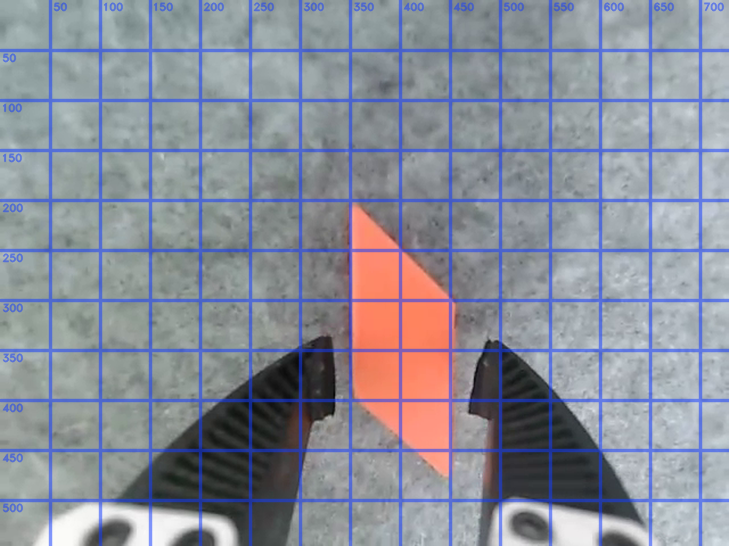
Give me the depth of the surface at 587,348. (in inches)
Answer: About 5.5 inches
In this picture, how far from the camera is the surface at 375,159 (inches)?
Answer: About 4.9 inches
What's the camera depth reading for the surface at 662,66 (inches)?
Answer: About 5.0 inches
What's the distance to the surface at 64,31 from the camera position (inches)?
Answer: About 4.4 inches
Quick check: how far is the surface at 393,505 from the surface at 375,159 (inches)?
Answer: About 3.7 inches
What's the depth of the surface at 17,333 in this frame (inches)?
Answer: About 4.9 inches
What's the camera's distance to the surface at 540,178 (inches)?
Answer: About 5.1 inches
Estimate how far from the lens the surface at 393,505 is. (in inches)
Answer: About 5.6 inches
